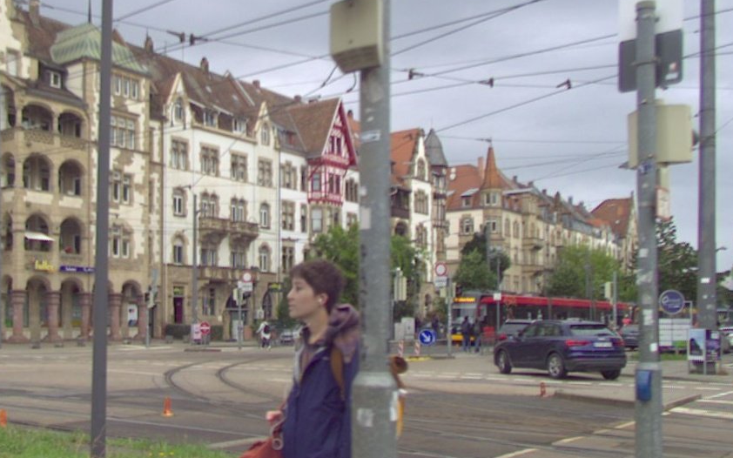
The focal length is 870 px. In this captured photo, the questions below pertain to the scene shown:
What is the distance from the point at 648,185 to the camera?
39.3 m

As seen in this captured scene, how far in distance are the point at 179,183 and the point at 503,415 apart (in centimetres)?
5128

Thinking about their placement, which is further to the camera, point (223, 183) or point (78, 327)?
point (223, 183)

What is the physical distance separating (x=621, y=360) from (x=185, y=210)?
4510 centimetres

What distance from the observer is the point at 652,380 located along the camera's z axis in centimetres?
2548

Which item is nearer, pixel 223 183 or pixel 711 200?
pixel 711 200

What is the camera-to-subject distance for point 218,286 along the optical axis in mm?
66400

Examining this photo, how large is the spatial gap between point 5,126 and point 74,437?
44.3m

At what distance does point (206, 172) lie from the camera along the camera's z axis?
66.4 metres

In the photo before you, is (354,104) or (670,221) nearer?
(354,104)

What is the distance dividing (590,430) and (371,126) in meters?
11.2

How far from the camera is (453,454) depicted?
10328 mm

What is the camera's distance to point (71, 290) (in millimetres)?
53893

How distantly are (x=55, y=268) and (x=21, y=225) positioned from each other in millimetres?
3458

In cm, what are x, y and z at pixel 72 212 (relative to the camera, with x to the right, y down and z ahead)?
(-1821, -116, 5197)

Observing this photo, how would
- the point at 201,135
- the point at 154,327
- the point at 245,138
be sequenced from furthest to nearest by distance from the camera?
the point at 245,138 → the point at 201,135 → the point at 154,327

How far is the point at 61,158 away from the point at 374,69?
52.0 metres

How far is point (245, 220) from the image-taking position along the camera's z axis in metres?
70.1

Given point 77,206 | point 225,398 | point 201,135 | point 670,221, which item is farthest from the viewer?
point 201,135

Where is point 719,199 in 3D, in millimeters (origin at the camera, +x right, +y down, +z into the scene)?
(9550, -693, 26551)

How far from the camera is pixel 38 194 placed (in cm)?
4990

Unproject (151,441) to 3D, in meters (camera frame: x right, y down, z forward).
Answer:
(-2.74, 2.64, 10.68)

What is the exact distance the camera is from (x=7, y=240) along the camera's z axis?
49932 mm
